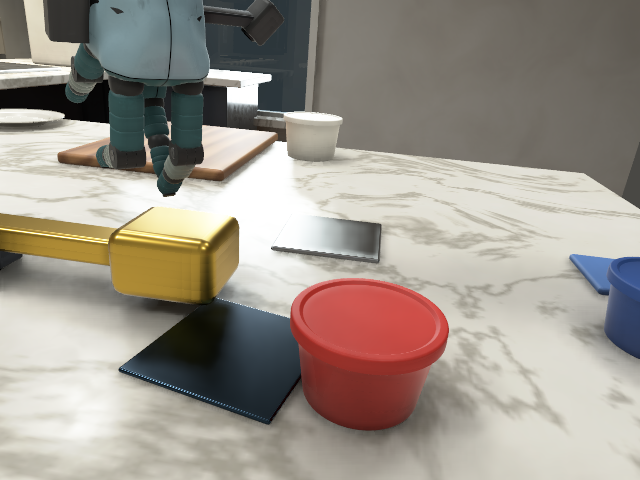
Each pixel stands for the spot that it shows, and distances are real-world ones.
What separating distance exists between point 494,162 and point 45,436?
3.256 m

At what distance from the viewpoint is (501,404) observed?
0.964ft

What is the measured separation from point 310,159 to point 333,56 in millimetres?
2441

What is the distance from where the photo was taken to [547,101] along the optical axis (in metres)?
2.990

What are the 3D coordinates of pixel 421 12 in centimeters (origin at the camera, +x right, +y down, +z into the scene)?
(61.6, -138.2, 291.3)

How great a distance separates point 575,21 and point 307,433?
3273 mm

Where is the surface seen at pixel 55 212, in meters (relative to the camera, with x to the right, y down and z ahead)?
(-0.296, -0.031, 0.537)

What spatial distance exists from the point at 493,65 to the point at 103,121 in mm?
2340

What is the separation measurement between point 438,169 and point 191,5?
684mm

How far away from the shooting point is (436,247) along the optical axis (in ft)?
1.726

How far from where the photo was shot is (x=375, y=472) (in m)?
0.239

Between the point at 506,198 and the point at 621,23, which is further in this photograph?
the point at 621,23

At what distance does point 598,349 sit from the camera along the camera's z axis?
36.0 centimetres

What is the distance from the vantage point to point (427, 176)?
2.724ft

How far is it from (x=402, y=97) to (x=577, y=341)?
2.934m

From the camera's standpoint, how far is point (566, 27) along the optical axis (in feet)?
9.288

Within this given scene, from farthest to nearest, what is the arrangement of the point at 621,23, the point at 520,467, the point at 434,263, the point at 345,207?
the point at 621,23 → the point at 345,207 → the point at 434,263 → the point at 520,467

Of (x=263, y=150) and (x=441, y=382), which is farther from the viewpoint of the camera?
(x=263, y=150)

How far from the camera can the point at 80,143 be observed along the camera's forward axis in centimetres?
86.3

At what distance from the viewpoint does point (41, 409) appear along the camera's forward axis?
0.858 feet

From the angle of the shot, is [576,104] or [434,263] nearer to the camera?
[434,263]

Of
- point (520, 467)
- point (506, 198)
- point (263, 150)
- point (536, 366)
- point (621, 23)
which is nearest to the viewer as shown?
point (520, 467)

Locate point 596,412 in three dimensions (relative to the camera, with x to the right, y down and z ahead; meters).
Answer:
(0.169, 0.106, 0.294)
